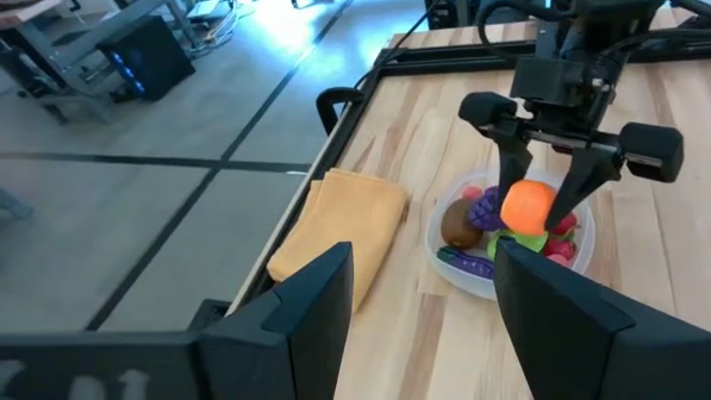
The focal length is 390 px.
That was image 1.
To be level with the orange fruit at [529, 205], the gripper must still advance 22 centimetres.
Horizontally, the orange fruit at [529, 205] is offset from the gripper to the right.
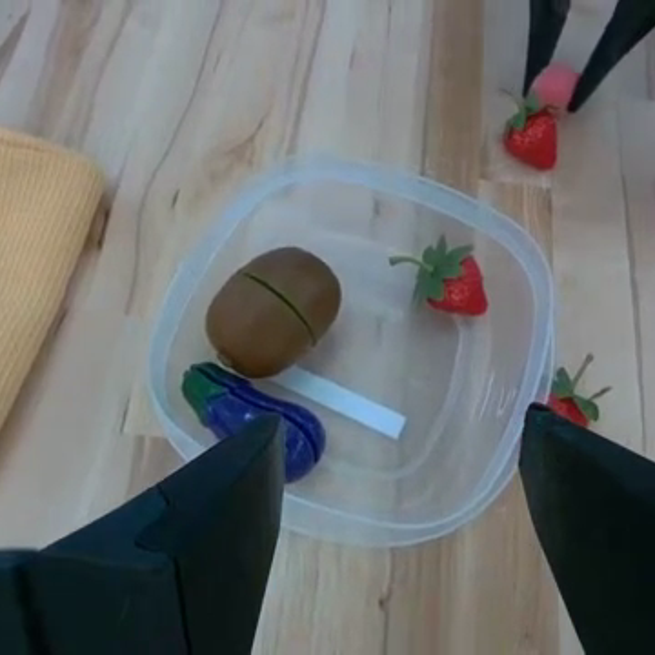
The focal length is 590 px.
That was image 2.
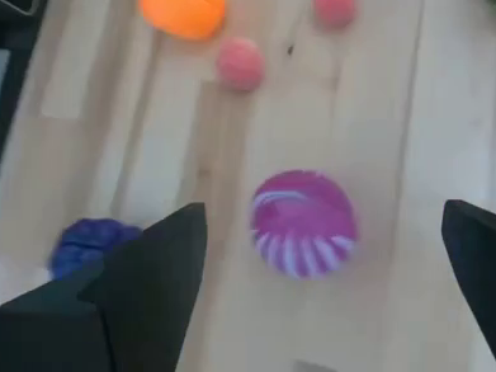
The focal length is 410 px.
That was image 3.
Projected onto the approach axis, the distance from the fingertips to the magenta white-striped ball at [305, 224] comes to 7 centimetres.
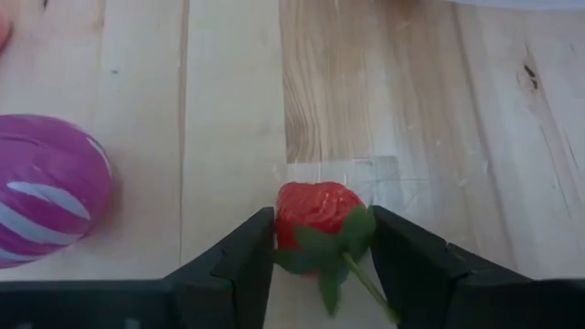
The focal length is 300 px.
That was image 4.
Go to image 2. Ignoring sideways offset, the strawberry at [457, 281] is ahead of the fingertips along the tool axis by 19 centimetres.
